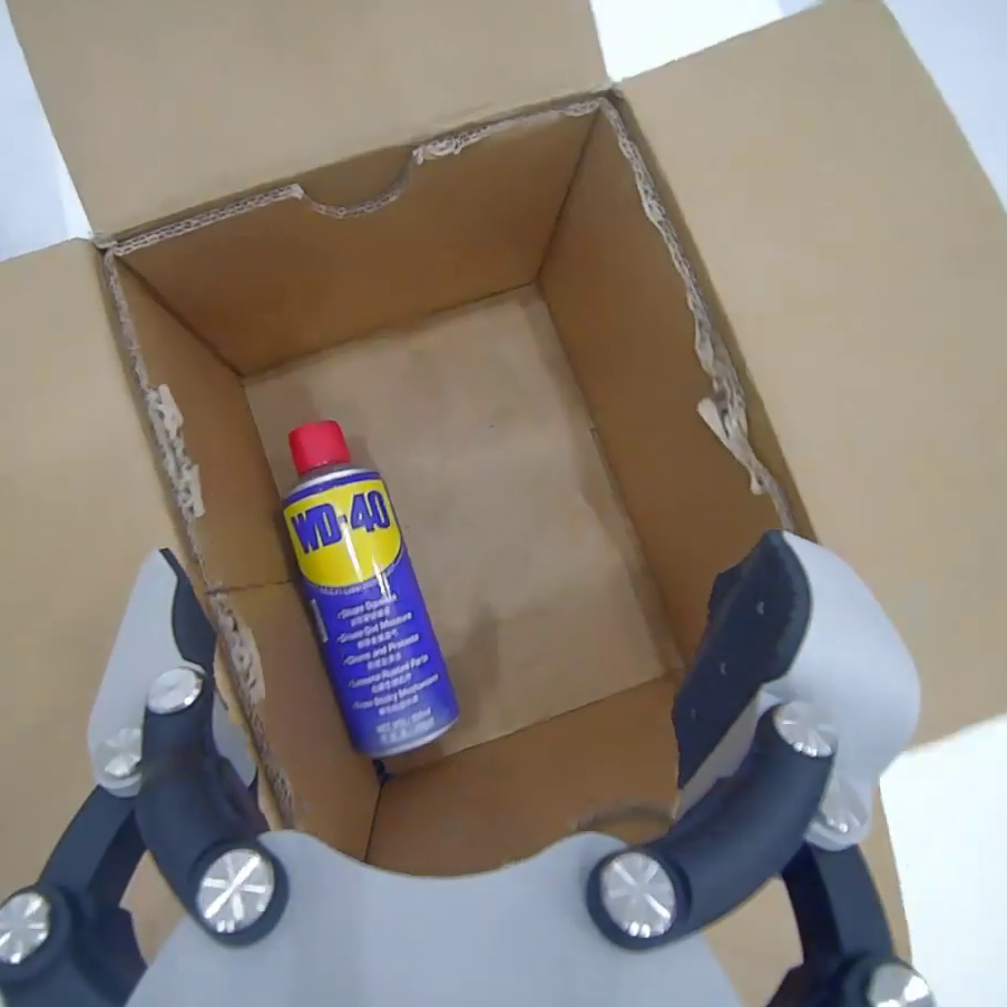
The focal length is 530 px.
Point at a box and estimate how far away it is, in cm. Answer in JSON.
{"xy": [824, 345], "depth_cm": 20.8}
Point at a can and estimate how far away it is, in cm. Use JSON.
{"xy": [360, 583], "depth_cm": 29.2}
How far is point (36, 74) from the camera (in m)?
0.192
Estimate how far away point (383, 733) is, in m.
0.289
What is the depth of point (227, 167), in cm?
20.9
